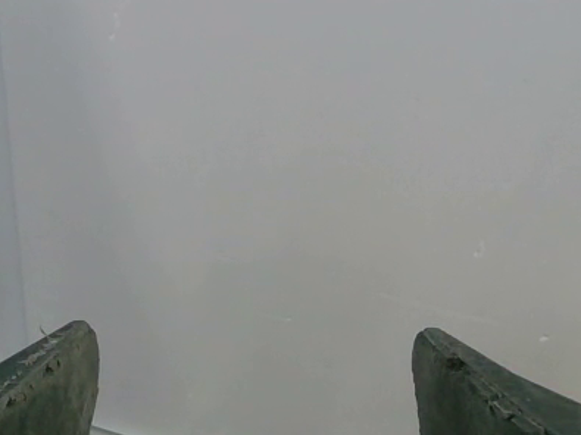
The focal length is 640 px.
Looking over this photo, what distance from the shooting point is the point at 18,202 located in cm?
51.8

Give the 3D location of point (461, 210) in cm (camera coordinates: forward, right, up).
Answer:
(44.1, 11.6, 0.4)

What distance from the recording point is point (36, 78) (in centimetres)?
46.4

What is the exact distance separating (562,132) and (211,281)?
27.7 centimetres

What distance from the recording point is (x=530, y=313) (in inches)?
18.32

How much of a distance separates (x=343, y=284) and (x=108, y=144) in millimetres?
207

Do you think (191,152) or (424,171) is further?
(191,152)

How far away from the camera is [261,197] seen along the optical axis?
1.540 ft

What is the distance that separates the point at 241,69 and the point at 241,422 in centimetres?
32.5

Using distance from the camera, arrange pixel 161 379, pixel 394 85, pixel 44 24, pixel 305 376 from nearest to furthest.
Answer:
pixel 394 85, pixel 44 24, pixel 305 376, pixel 161 379

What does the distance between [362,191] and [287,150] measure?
0.196 feet

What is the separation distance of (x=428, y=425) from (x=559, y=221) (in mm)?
335

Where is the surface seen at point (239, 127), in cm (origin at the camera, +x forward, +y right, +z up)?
(44.9, -3.6, 6.2)

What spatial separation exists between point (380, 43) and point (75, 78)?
217 millimetres

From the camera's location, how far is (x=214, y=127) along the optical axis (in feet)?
1.49

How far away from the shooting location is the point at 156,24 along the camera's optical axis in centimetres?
43.0

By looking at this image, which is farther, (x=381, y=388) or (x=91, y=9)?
(x=381, y=388)

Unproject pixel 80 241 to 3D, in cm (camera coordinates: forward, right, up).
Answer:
(52.3, -17.6, -2.0)

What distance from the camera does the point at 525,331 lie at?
0.47 m

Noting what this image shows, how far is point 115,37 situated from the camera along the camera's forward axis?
440mm

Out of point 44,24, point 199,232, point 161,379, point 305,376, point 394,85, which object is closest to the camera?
point 394,85

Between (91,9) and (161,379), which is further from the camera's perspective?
(161,379)

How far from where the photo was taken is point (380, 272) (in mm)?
477
